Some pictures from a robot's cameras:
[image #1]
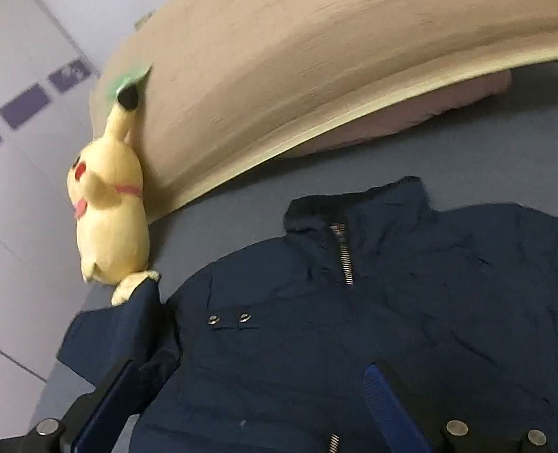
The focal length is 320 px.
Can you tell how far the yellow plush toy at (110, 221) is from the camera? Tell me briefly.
Maybe 0.438 m.
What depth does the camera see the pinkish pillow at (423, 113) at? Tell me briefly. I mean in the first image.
About 0.429 m from the camera.
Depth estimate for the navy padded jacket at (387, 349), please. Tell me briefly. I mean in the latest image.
Close to 0.209 m.
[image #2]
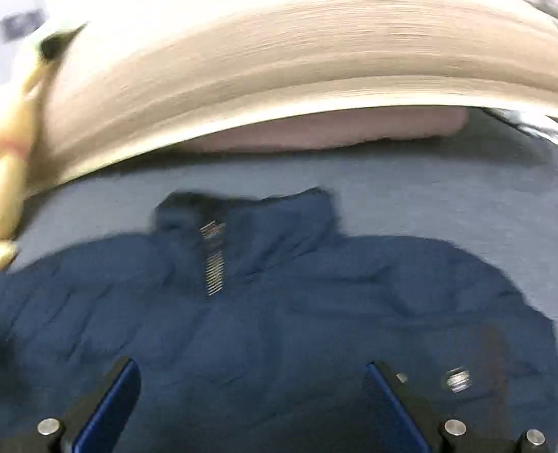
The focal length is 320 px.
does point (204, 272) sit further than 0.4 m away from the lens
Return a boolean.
false
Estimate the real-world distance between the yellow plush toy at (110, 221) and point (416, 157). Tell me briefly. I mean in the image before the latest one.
roughly 0.466 m
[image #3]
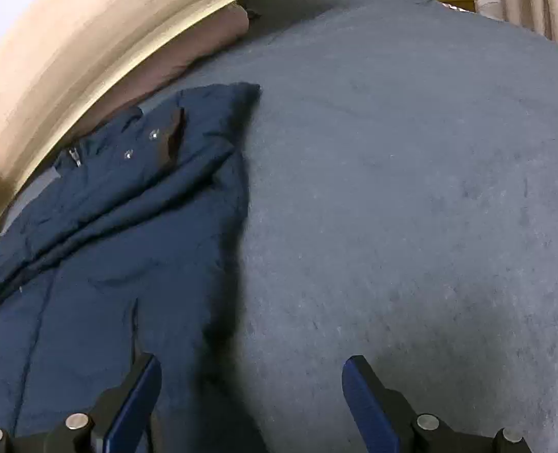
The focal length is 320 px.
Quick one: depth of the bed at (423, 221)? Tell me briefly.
About 0.181 m.
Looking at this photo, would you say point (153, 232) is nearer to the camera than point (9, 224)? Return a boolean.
true
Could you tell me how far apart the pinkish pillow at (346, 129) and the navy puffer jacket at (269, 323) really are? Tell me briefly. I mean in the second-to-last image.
About 0.340 m, straight-line.
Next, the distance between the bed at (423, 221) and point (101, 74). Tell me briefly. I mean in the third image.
That's roughly 0.644 m.
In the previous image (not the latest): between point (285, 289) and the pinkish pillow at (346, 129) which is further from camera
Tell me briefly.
The pinkish pillow at (346, 129) is deeper.
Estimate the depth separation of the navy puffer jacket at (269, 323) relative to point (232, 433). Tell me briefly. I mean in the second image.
Looks like 0.059 m.
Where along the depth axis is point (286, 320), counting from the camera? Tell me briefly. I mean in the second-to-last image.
The depth is 0.191 m.
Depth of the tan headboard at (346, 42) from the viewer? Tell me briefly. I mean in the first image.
0.356 m or so.
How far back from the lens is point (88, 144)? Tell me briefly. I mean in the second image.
Roughly 0.435 m.
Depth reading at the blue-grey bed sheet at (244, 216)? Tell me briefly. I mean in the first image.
0.500 m from the camera.
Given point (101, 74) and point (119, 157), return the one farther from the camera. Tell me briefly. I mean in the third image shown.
Point (101, 74) is deeper.
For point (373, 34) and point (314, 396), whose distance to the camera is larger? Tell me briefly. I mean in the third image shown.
Point (373, 34) sits farther back.
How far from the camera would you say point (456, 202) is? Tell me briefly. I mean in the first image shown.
It's roughly 0.318 m from the lens.
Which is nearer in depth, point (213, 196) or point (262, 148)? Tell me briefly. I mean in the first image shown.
Should be point (262, 148).
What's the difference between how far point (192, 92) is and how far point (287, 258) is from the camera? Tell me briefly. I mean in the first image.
Around 0.120 m, I think.
